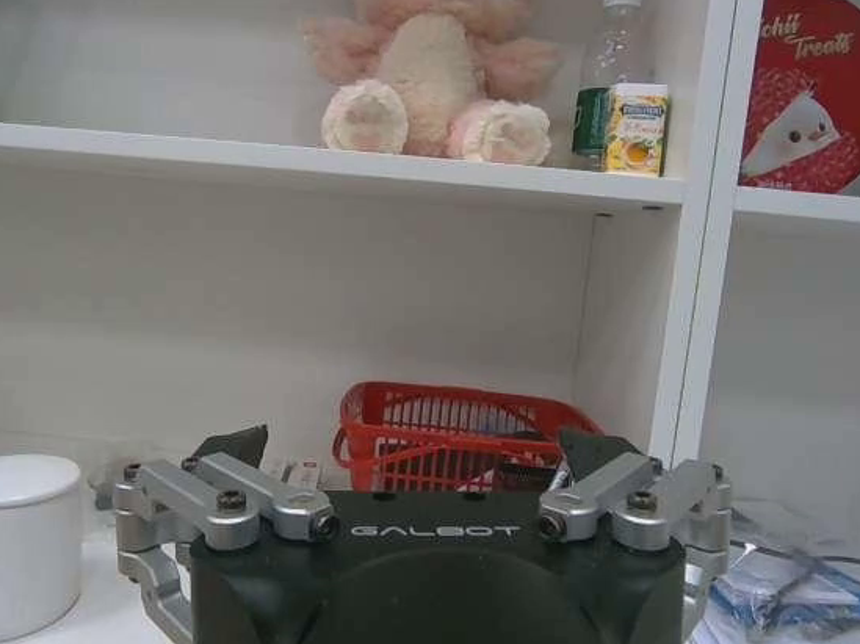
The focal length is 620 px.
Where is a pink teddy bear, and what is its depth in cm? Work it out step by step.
Position in the image: (426, 49)
Opposite edges: (304, 30), (557, 52)
Size in pixels = √((557 - 304)² + (52 - 30)²) = 254 px
Physical size ≈ 23.9 cm
Distance = focal length × physical size / size in pixels = 620 × 23.9 / 254 = 58.3 cm
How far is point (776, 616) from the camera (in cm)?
45.7
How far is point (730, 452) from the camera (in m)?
0.712
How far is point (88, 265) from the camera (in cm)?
72.4
